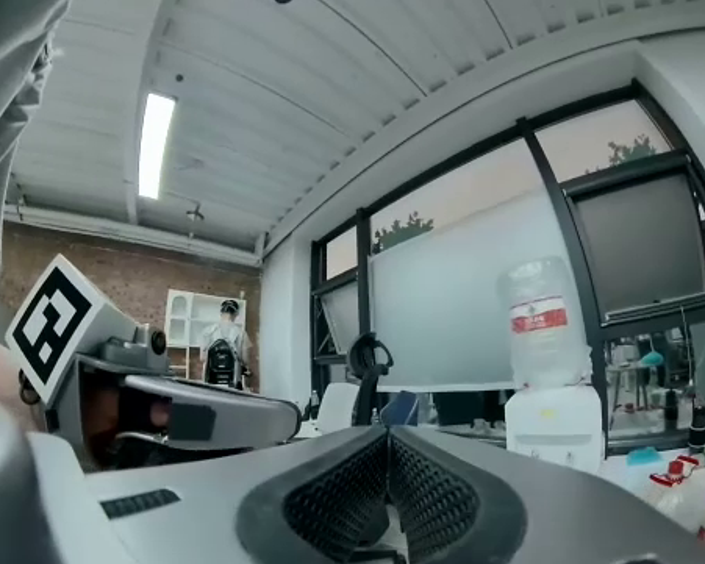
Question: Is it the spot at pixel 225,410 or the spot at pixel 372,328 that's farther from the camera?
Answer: spot at pixel 372,328

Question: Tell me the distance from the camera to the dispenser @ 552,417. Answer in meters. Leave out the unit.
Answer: 0.46

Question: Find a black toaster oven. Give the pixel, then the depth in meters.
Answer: No black toaster oven in this image

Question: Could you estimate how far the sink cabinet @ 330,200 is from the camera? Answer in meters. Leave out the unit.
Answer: Not in the image

